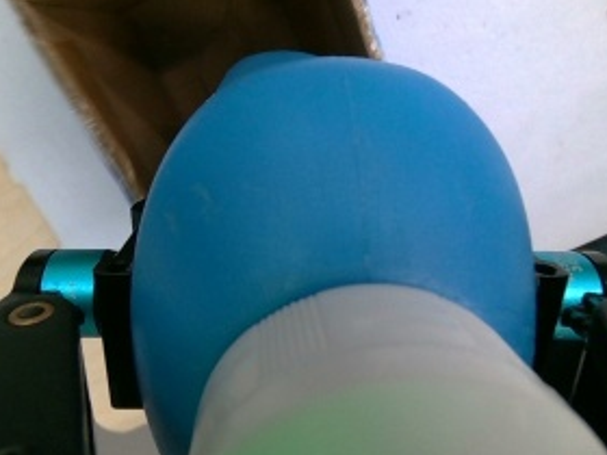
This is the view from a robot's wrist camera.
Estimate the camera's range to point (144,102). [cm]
22.4 cm

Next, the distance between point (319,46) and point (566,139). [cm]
21.6 cm

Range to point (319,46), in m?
0.238 m

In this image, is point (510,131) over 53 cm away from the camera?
no

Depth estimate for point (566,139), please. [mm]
352 mm

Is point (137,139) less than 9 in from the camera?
yes

